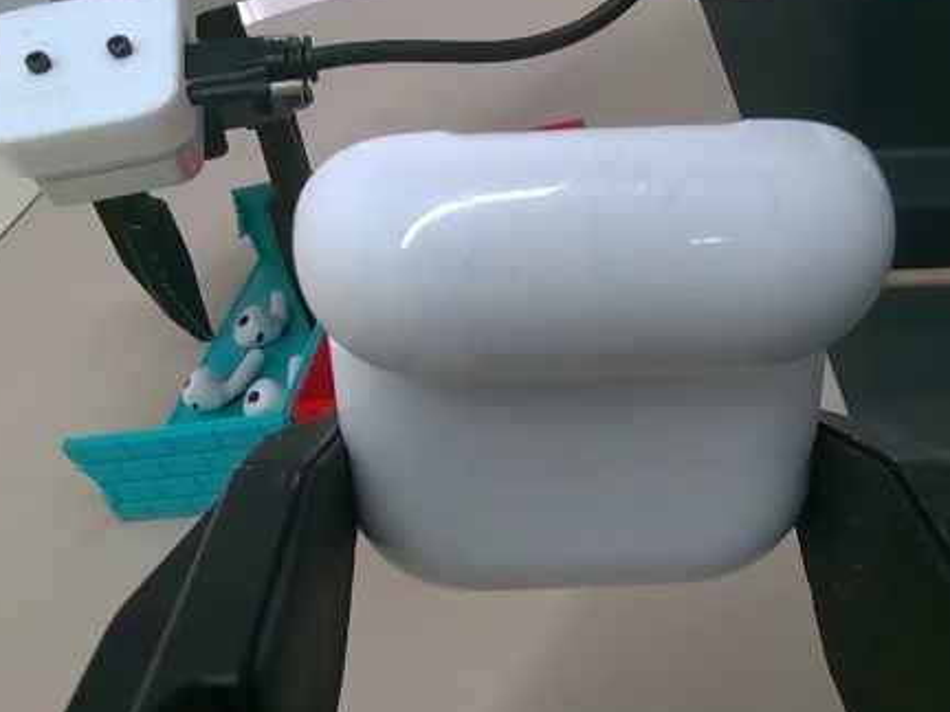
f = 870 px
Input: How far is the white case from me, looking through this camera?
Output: The camera is 7.1 cm from the white case.
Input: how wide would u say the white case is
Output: Something like 4.5 cm.
